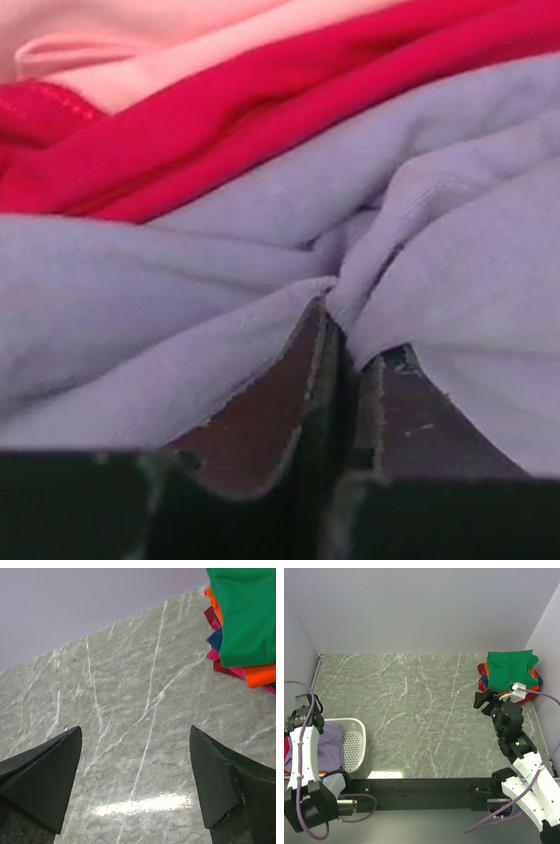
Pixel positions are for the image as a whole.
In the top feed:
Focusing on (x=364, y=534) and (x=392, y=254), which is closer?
(x=364, y=534)

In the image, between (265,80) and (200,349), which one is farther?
(265,80)

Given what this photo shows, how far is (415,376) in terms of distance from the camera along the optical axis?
0.11m

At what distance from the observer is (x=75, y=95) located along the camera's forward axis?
0.17m

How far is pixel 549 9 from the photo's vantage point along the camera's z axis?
15.0 centimetres

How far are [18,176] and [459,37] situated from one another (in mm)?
92

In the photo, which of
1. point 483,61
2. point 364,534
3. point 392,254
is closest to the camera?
point 364,534

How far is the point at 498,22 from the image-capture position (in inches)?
5.97

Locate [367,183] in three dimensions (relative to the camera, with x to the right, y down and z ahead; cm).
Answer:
(1.8, -1.9, 15.5)

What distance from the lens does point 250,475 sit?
7.4 cm

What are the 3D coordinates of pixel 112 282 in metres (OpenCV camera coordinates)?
(-0.030, 0.000, 0.150)

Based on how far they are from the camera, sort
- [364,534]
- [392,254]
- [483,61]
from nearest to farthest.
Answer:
[364,534] → [392,254] → [483,61]

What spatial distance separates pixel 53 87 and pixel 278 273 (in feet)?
0.21

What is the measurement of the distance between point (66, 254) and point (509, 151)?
8.4 cm

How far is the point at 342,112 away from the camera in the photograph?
159 millimetres

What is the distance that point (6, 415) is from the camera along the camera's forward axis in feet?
0.50

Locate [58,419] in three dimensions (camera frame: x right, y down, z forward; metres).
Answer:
(-0.037, 0.023, 0.140)

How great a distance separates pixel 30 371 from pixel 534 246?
0.09 meters

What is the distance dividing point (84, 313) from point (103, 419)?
0.074 feet

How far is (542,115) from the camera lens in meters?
0.14

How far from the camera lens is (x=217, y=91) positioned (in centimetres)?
16.1

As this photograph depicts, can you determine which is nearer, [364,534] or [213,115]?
[364,534]

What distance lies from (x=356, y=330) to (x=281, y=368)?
0.02 metres
